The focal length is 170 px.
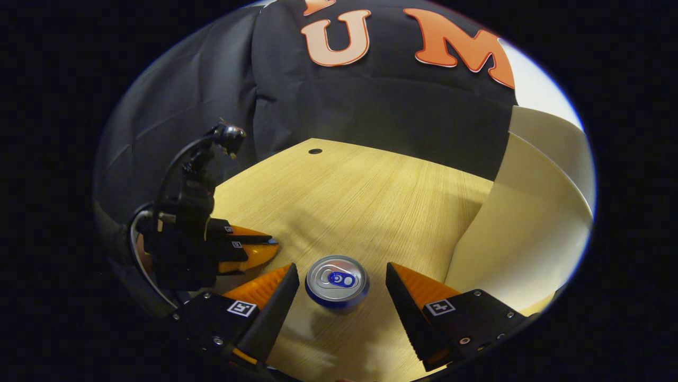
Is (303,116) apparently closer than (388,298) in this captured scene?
No

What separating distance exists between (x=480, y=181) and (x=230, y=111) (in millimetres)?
985

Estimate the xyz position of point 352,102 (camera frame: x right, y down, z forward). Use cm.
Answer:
(4.2, -37.8, 51.8)

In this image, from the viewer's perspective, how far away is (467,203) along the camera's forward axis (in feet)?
1.079

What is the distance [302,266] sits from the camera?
24.3 cm

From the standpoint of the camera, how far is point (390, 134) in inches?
21.30

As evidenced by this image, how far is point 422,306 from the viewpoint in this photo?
0.071 meters

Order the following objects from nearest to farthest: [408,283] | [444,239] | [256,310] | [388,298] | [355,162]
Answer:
[256,310]
[408,283]
[388,298]
[444,239]
[355,162]

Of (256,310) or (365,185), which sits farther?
(365,185)

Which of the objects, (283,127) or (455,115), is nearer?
(455,115)

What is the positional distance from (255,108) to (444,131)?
2.449 feet

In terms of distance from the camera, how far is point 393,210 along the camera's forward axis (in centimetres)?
34.3

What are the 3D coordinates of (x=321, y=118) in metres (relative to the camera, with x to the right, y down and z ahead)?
(-0.082, -0.381, 0.656)

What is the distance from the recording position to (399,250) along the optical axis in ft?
0.847

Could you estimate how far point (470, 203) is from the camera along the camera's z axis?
0.326 m

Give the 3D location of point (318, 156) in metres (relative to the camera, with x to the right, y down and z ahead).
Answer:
(-0.079, -0.158, 0.585)

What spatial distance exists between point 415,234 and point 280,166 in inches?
18.54

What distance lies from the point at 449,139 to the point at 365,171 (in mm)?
297

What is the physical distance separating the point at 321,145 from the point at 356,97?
0.896 feet

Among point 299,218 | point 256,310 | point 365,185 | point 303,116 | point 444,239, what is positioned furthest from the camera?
point 303,116

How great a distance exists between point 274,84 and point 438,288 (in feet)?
2.709

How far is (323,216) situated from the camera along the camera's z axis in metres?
0.344

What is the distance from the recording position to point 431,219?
0.308m
